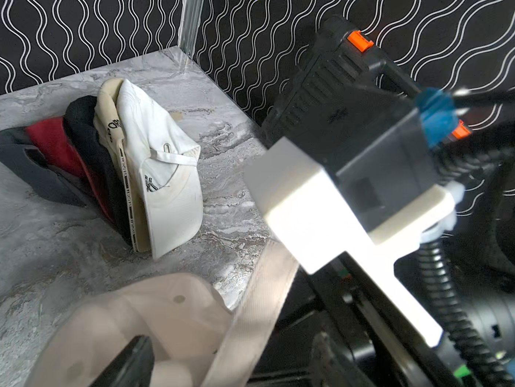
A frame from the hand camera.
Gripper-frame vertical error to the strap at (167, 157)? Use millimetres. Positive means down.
33
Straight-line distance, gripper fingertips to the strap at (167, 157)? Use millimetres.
386
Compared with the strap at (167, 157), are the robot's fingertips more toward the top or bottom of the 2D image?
bottom
